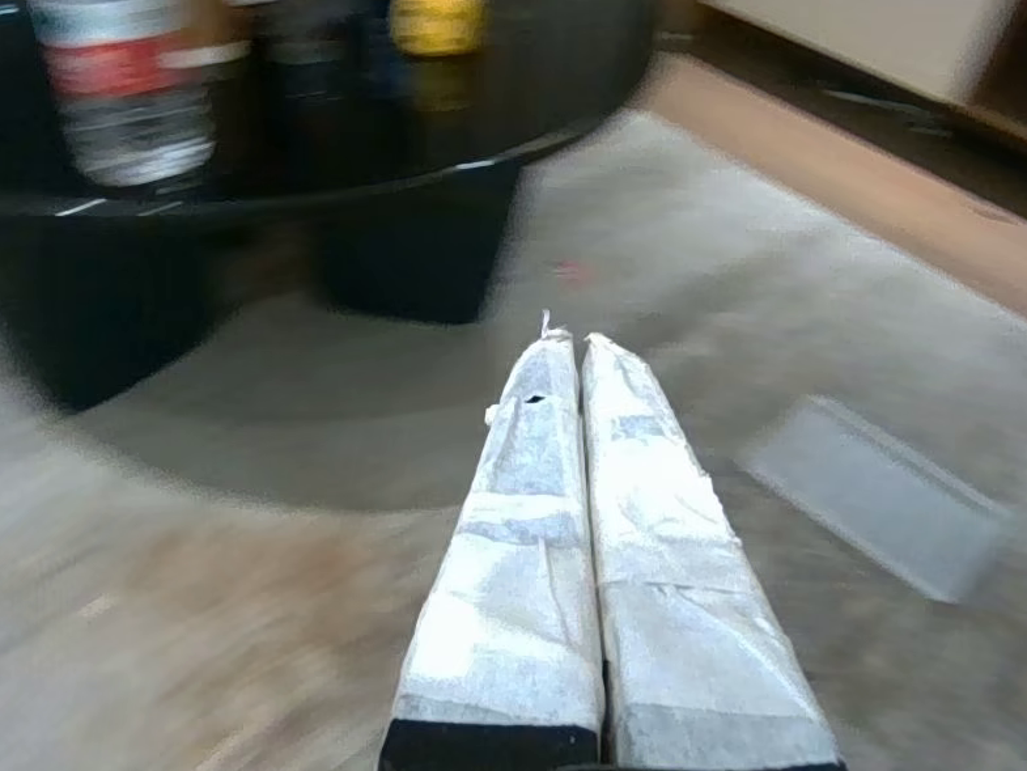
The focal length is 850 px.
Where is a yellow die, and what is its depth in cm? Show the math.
Location: (438, 5)
Edges: (390, 17), (483, 17)
Size in the image = 483 - 390 = 93 px
Actual size ≈ 8.0 cm
Depth = focal length * actual size / size in the image = 850 * 8.0 / 93 = 73.1 cm
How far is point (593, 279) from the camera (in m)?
1.248
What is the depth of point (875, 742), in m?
0.776
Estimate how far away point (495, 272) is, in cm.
109.0
